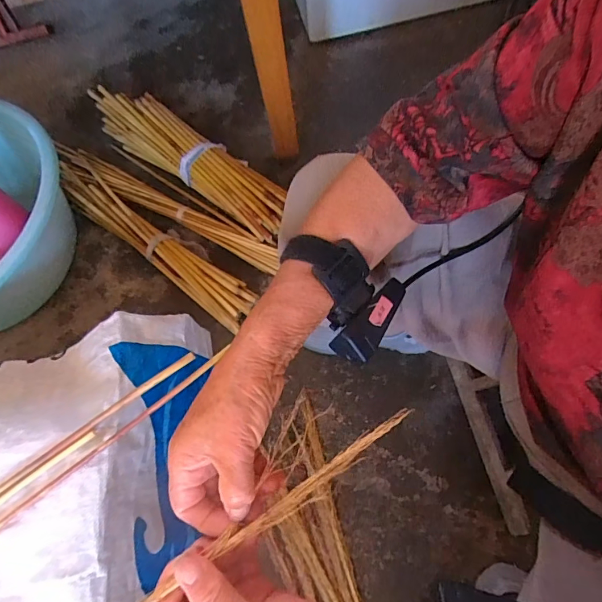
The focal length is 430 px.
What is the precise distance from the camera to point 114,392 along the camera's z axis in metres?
0.463

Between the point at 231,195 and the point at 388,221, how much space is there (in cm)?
55.1

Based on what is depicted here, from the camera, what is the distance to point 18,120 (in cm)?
77.5

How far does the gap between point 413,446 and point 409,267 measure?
392 millimetres

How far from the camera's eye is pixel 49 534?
1.320ft

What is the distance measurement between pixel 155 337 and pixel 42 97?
0.852 m

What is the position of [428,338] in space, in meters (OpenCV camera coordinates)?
(0.138, 0.040, 0.459)

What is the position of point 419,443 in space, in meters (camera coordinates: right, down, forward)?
(0.186, 0.224, 0.669)

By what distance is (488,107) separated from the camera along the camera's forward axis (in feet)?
0.805

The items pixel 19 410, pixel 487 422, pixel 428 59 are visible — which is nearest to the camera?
pixel 19 410

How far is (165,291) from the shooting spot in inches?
32.29

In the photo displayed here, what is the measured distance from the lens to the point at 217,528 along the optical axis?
0.886 ft

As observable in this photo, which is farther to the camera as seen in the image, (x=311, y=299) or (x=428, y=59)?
(x=428, y=59)

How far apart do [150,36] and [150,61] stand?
0.204 feet

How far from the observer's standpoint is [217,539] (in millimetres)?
264

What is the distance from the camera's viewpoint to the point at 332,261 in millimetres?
293

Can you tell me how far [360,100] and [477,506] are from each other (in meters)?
0.881

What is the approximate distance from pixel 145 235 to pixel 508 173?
689 millimetres

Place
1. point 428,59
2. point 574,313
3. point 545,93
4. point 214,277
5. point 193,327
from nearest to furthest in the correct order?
point 545,93, point 574,313, point 193,327, point 214,277, point 428,59

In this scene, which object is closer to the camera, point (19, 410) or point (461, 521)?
point (19, 410)

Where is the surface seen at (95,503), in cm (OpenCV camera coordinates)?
(-19.8, 19.5, 41.0)

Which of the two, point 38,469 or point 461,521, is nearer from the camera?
point 38,469

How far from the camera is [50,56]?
1.030 meters
